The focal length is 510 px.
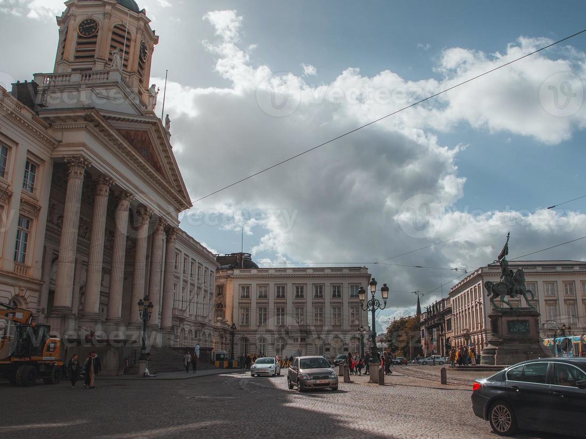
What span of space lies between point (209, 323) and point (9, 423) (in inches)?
2432

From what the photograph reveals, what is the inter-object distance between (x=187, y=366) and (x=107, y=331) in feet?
19.6

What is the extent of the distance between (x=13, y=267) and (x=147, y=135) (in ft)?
51.7

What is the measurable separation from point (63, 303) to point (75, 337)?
2.15 metres

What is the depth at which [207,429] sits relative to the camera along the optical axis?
9728mm

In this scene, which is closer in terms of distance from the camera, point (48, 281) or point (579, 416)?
point (579, 416)

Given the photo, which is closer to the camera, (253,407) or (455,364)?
(253,407)

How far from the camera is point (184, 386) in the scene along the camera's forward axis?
2359 centimetres

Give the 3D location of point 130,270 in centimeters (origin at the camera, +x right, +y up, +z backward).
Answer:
(-1453, -459, -4664)

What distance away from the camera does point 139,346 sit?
1433 inches

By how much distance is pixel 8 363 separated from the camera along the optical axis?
859 inches

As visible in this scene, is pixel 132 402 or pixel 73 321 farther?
pixel 73 321

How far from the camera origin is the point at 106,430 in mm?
9788

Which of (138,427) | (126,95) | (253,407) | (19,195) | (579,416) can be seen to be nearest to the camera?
(579,416)

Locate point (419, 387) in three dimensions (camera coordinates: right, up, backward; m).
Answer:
(5.23, -6.99, -20.88)

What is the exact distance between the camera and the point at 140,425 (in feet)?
33.8

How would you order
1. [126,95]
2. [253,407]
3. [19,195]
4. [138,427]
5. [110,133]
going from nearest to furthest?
[138,427], [253,407], [19,195], [110,133], [126,95]

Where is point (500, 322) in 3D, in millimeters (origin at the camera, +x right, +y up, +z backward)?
(11438, -5709, -27652)

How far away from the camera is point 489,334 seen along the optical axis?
77616 millimetres

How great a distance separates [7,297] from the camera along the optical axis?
27292mm

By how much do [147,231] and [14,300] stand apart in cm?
1374

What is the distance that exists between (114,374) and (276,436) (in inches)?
1008

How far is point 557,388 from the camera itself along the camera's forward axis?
8.00m
